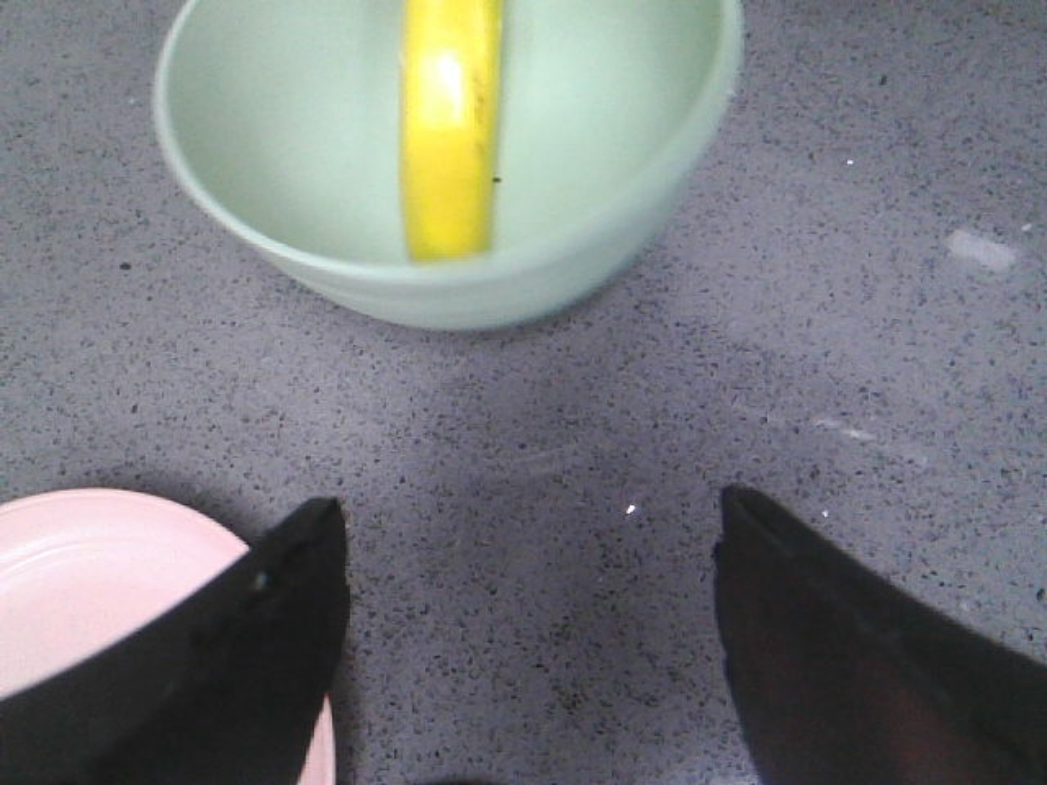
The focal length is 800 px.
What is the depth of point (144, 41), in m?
0.408
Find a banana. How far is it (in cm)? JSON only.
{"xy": [452, 36], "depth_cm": 28.6}
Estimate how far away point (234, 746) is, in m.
0.075
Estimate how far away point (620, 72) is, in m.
0.324
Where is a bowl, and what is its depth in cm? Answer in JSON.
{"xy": [278, 90], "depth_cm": 31.5}
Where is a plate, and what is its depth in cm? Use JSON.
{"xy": [95, 560], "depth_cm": 29.7}
